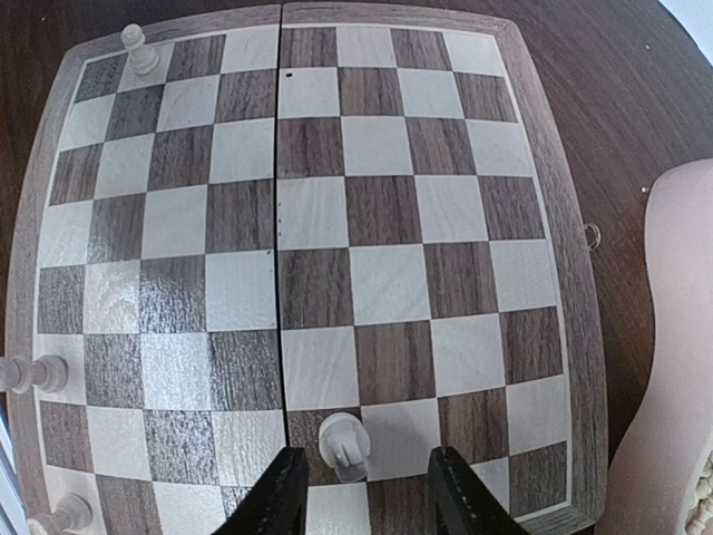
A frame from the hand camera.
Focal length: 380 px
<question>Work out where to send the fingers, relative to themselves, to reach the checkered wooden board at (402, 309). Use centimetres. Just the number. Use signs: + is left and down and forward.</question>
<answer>[-1.4, -1.3, 6.3]</answer>
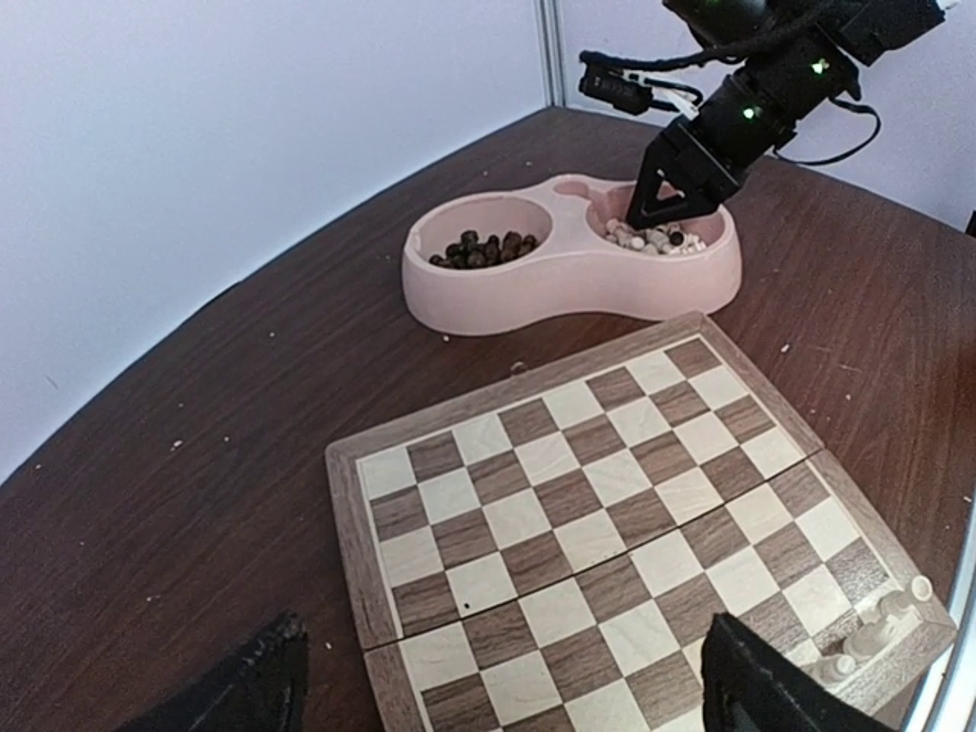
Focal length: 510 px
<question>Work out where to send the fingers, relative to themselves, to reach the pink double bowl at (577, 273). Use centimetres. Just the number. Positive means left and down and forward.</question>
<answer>[-5.4, -0.1, 33.3]</answer>
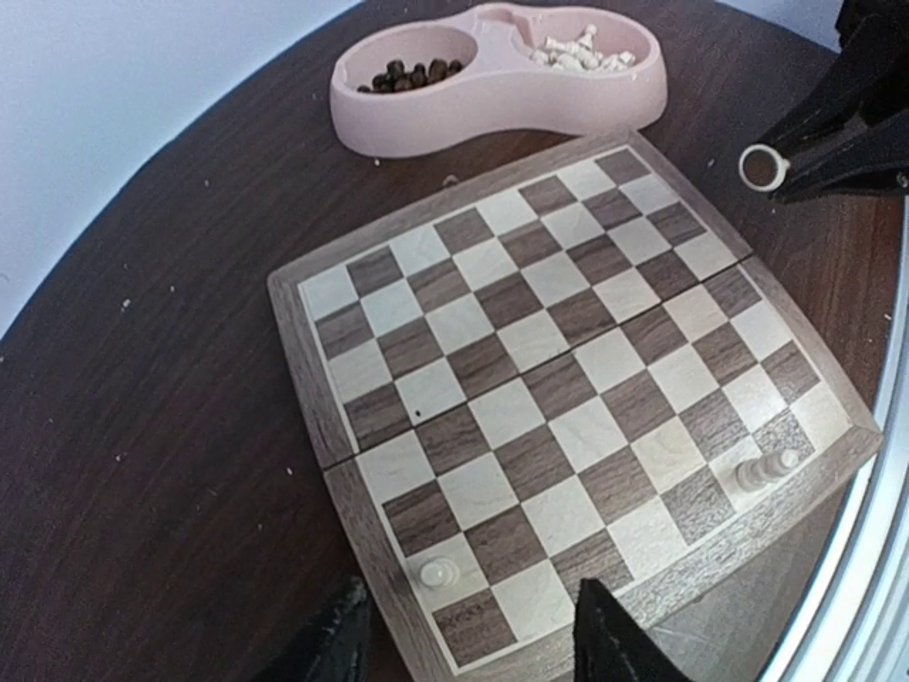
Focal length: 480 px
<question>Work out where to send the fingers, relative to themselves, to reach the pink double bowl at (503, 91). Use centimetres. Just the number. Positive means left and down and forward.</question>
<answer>[-2.3, -13.7, 33.0]</answer>
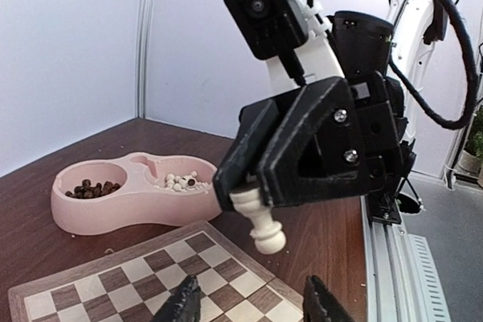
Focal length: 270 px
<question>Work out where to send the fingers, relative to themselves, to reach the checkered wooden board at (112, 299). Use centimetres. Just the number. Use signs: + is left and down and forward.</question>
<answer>[14.5, 15.0, 7.9]</answer>
